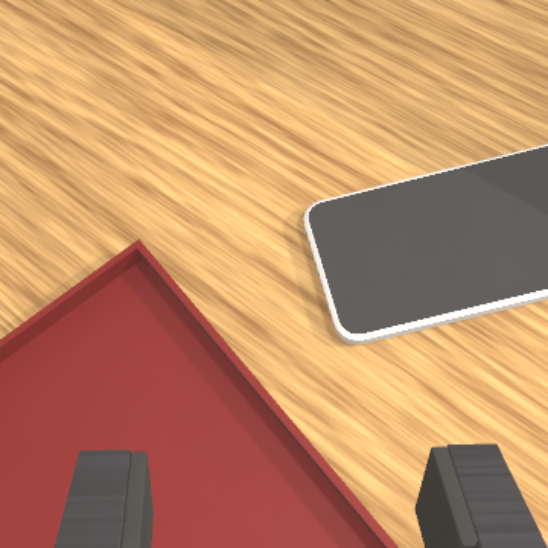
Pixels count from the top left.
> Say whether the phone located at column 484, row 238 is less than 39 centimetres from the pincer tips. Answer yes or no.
yes
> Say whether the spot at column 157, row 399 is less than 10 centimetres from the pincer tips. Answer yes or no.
no
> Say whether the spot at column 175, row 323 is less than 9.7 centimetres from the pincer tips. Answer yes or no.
no
